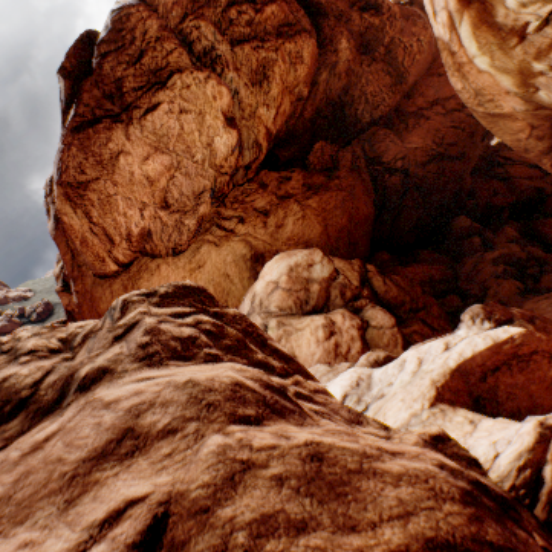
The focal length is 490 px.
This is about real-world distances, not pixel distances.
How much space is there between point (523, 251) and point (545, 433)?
96.3ft

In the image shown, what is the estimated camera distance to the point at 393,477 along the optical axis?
24.3 feet

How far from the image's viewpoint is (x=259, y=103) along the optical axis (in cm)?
2999

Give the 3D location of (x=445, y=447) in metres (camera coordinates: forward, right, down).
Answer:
(11.00, 3.33, 3.37)

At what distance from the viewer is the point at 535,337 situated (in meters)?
13.6

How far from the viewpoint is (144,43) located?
27213mm

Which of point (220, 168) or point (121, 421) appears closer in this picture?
point (121, 421)

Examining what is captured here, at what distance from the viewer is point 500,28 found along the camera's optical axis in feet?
55.6

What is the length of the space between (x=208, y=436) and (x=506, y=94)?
16916 millimetres

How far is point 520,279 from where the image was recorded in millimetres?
35663

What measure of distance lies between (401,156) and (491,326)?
2612 cm

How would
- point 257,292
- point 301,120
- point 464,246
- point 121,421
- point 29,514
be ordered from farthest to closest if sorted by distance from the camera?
point 464,246 → point 301,120 → point 257,292 → point 121,421 → point 29,514

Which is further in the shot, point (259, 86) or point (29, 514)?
point (259, 86)

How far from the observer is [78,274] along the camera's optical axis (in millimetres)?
33260

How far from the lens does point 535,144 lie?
20.1 m

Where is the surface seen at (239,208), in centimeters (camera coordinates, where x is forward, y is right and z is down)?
(3451, -275, -493)

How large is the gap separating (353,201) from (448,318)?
10.5 metres

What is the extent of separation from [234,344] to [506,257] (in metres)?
28.7

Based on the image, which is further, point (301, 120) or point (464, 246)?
point (464, 246)

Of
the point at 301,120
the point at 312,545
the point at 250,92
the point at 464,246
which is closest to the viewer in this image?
the point at 312,545

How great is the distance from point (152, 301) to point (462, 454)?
853 cm

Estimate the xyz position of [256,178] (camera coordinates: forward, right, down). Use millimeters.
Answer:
(36437, -1637, -7525)

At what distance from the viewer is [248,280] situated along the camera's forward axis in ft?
109
